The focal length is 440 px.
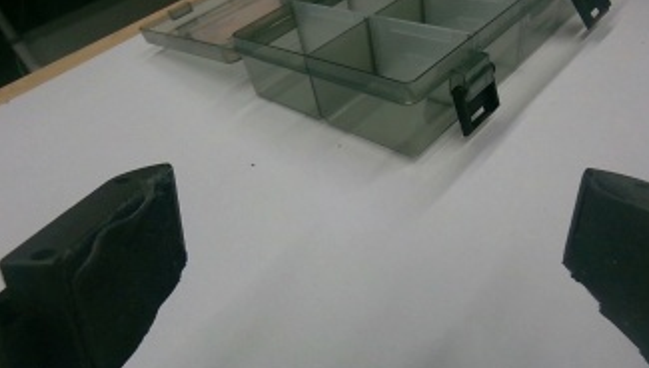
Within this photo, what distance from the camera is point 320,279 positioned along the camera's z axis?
0.168 meters

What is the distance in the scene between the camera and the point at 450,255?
0.163 metres

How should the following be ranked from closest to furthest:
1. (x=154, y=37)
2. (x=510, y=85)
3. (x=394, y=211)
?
(x=394, y=211)
(x=510, y=85)
(x=154, y=37)

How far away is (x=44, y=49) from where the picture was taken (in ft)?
4.908

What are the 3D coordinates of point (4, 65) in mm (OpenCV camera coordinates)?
(-1001, -372, 1415)

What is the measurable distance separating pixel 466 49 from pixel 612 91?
88 millimetres

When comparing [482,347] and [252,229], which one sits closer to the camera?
[482,347]

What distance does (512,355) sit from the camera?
131 millimetres

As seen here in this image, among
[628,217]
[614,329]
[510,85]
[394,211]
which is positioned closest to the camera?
[628,217]

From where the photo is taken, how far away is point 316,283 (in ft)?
0.547

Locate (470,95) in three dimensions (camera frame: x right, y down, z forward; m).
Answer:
(0.066, -0.040, 0.194)

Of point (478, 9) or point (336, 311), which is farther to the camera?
point (478, 9)

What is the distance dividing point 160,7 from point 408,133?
178.7 cm

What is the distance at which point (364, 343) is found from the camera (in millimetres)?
144

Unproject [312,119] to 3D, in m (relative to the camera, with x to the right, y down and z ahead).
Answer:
(-0.007, -0.037, 0.250)

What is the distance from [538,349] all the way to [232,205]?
0.469 ft

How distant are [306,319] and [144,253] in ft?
0.291

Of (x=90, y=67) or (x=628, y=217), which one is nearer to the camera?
(x=628, y=217)

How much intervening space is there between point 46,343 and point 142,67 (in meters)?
0.327

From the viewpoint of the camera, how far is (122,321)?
74 millimetres

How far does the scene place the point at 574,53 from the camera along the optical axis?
249mm

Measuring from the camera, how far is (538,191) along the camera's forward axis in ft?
0.584
